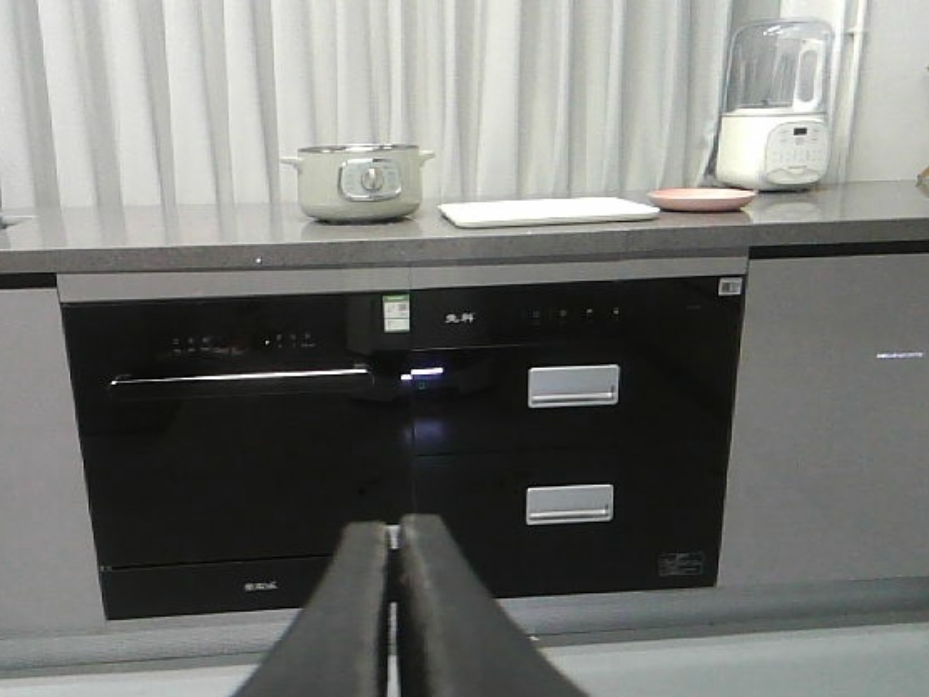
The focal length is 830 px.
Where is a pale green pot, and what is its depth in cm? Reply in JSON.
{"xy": [358, 181], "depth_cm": 150.8}
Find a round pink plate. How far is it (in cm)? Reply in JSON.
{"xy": [702, 198], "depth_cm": 154.3}
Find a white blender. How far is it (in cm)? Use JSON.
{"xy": [777, 104], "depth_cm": 185.3}
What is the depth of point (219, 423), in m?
1.47
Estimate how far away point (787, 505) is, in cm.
159.3
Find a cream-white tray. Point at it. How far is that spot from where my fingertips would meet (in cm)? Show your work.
Where the fingertips would meet: at (385, 576), depth ≈ 12.0 cm
Cream-white tray: at (548, 213), depth ≈ 155.2 cm
Forward = object depth − fingertip depth = 155.2 − 12.0 = 143.2 cm
Right of the fingertips ≈ 30.9 cm
Down from the fingertips ≈ -32.3 cm
Straight-line distance = √(forward² + right² + down²) = √(143.2² + 30.9² + (-32.3)²) = 150.0 cm
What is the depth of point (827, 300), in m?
1.46
